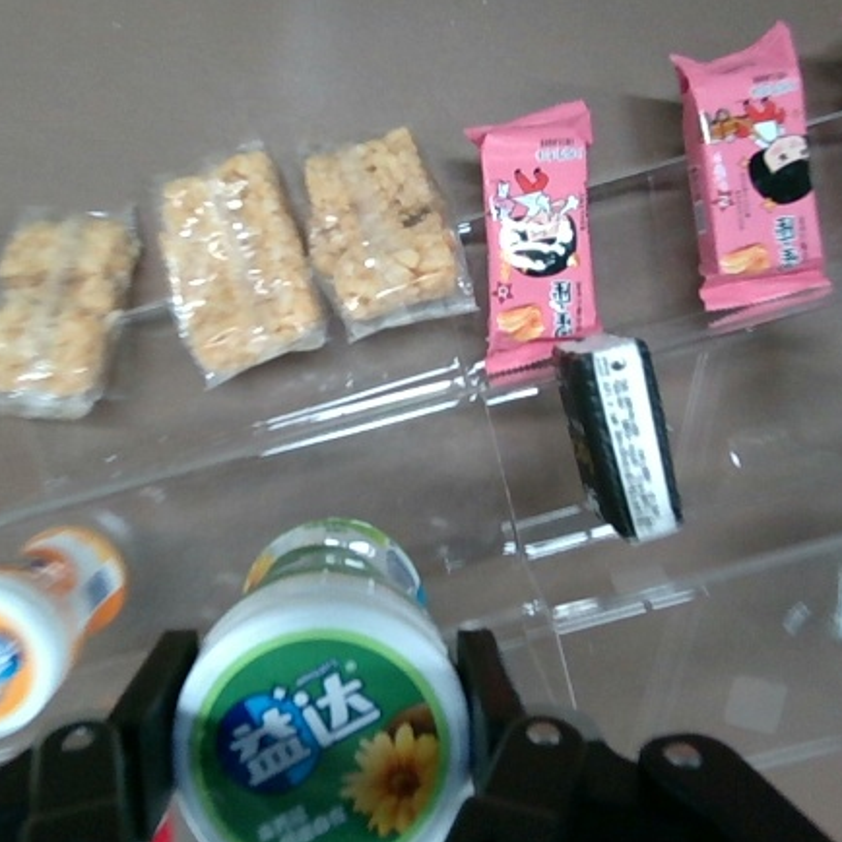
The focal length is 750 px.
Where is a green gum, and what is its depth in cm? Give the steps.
Position in the image: (323, 722)
Edges: (181, 692), (460, 692)
Size in pixels = 460 − 181 = 279 px
Real size ≈ 4.8 cm
Distance = focal length × real size ÷ size in pixels = 750 × 4.8 ÷ 279 = 12.9 cm
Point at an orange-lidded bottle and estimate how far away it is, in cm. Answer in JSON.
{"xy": [0, 645], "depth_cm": 25.7}
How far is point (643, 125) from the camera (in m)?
0.405
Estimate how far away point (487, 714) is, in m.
0.113
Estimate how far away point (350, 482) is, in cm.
42.3
